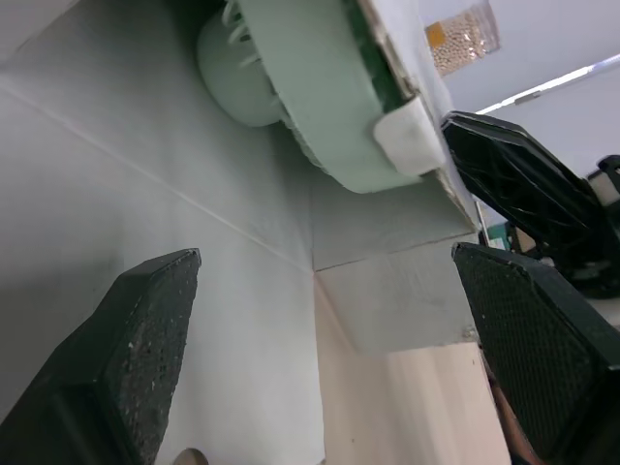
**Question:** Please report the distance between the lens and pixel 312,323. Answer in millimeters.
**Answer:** 205

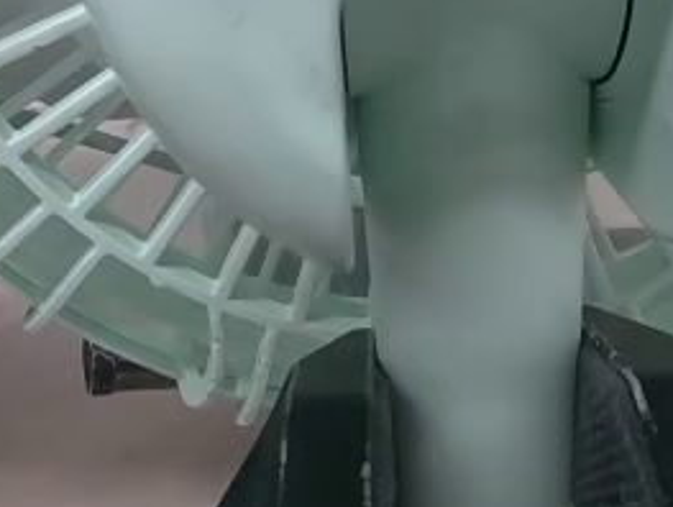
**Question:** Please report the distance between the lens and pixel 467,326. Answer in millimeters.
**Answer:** 78

